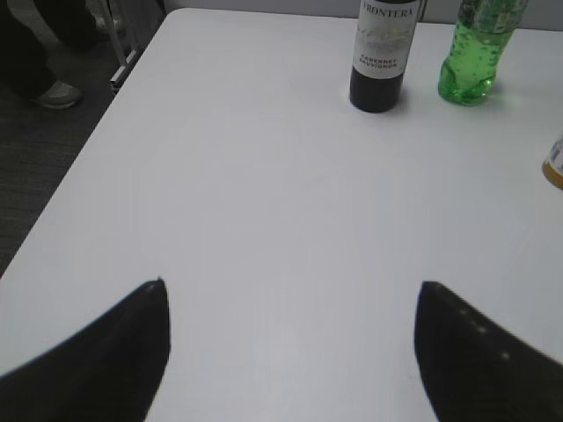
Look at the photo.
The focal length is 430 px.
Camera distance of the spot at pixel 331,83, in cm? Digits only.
57.7
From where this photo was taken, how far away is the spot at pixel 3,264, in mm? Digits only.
1201
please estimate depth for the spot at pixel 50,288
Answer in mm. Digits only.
392
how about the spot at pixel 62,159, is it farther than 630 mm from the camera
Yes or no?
Yes
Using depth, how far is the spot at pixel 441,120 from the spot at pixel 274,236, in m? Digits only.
0.256
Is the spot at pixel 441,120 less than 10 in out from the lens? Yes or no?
No
